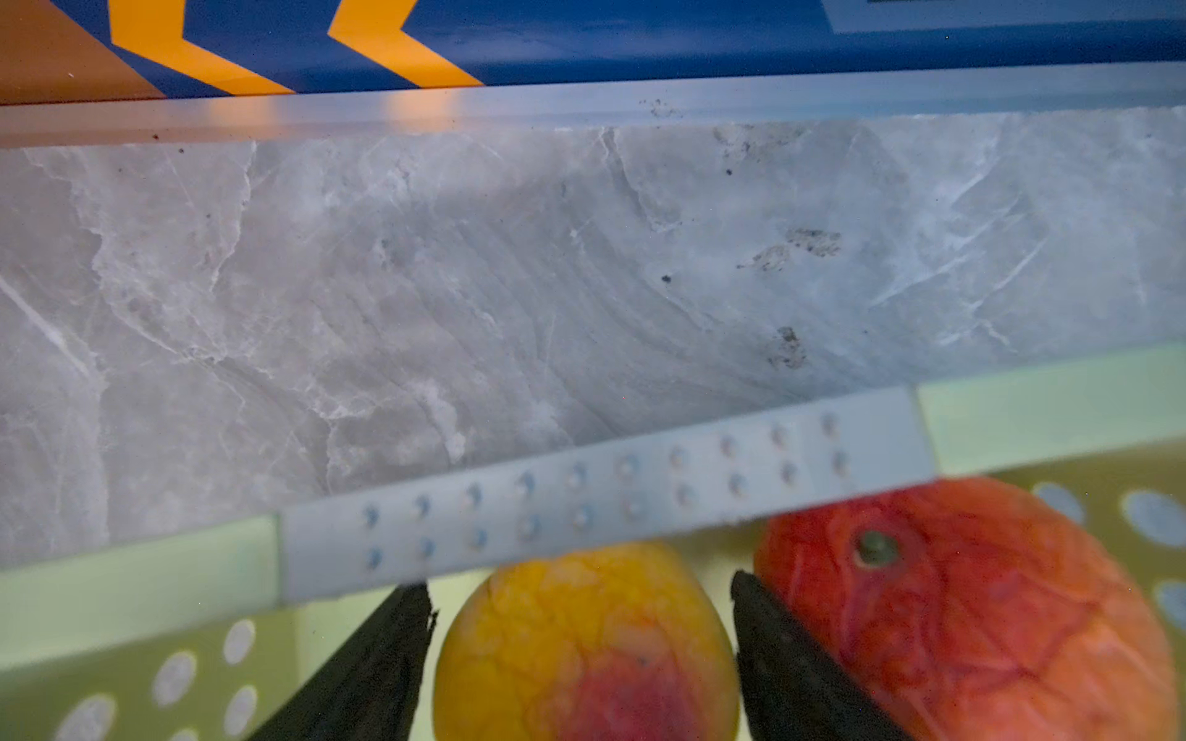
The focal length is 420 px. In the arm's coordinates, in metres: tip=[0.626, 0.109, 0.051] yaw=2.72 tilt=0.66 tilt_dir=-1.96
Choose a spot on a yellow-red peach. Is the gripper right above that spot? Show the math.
Yellow-red peach: at (582, 641)
Where the gripper would land: (582, 599)
Offset right in the picture ≈ 0.001 m
Offset up in the picture ≈ -0.001 m
Picture right, in the arm's axes = (cos(yaw), sin(yaw)) = (cos(2.72), sin(2.72)) = (-0.912, 0.409)
Picture up, in the arm's axes = (-sin(yaw), cos(yaw)) = (-0.409, -0.912)
Move = offset right × picture right + offset up × picture up = 0.001 × (-0.912, 0.409) + (-0.001) × (-0.409, -0.912) = (-0.001, 0.001) m
Goal = tip + move = (0.626, 0.109) + (-0.001, 0.001) = (0.625, 0.110) m
Length of the move = √((-0.001)² + 0.001²) = 0.001 m
Lined up (within 0.02 m)? 0.001 < 0.02, so yes
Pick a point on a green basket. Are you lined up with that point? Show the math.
Green basket: at (128, 595)
Where the gripper would land: (582, 599)
Offset right in the picture ≈ -0.054 m
Offset up in the picture ≈ 0.014 m
Picture right, in the arm's axes = (cos(yaw), sin(yaw)) = (cos(2.72), sin(2.72)) = (-0.912, 0.409)
Picture up, in the arm's axes = (-sin(yaw), cos(yaw)) = (-0.409, -0.912)
Move = offset right × picture right + offset up × picture up = -0.054 × (-0.912, 0.409) + 0.014 × (-0.409, -0.912) = (0.044, -0.035) m
Goal = tip + move = (0.626, 0.109) + (0.044, -0.035) = (0.670, 0.074) m
Length of the move = √(0.044² + (-0.035)²) = 0.056 m
Lined up (within 0.02 m)? 0.056 ≥ 0.02, so no
